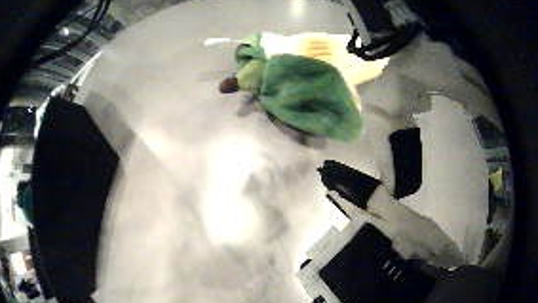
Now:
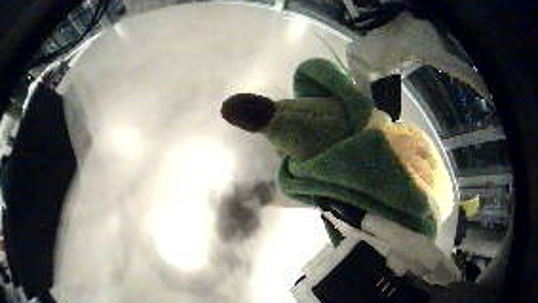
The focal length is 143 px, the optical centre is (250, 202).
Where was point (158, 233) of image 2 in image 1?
[228, 210]
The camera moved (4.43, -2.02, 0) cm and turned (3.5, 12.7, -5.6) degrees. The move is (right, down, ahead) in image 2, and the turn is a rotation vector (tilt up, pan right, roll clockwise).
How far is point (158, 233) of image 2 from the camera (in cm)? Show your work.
In image 1: (228, 210)
Lens distortion: too large to triangulate
Estimated depth ≈ 13.7 cm
